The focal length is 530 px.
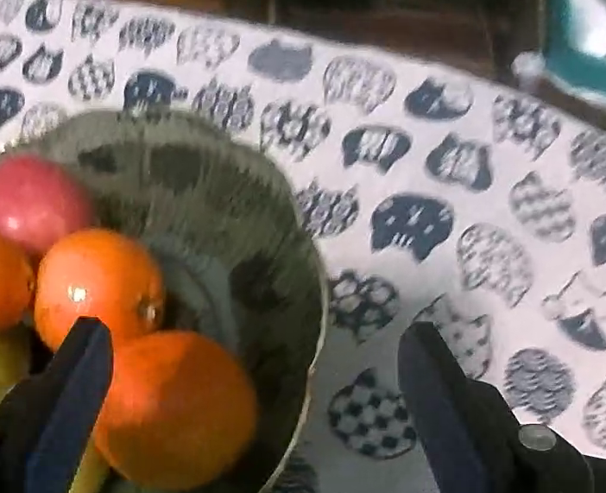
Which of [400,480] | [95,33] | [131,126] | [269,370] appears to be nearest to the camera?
[400,480]

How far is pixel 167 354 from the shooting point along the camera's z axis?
0.191 meters

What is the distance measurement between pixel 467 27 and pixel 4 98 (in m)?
0.567

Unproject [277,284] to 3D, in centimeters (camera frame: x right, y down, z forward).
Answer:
(-1.2, 1.8, 25.5)

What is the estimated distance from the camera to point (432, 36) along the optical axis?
26.10 inches

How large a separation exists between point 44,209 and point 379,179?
168mm

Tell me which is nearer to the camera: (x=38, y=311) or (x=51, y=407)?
(x=51, y=407)

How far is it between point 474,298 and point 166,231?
16.6 cm

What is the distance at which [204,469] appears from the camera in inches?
7.04

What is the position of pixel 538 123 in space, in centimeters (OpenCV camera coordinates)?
(13.4, -6.6, 27.4)

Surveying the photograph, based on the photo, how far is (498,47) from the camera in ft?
1.962

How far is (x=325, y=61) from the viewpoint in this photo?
312 millimetres

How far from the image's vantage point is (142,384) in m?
0.183

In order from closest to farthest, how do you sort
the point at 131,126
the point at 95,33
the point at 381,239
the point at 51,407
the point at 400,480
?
the point at 51,407
the point at 400,480
the point at 381,239
the point at 131,126
the point at 95,33

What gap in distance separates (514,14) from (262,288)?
50.2cm

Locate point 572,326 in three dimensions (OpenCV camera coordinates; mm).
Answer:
(134, 42, 239)

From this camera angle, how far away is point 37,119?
13.17 inches

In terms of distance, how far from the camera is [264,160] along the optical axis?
9.23 inches

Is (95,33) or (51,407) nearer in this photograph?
(51,407)

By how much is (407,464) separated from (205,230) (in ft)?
0.522

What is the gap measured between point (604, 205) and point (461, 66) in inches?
16.05

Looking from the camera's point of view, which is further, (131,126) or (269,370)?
(131,126)

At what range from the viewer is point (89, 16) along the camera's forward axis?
1.131ft
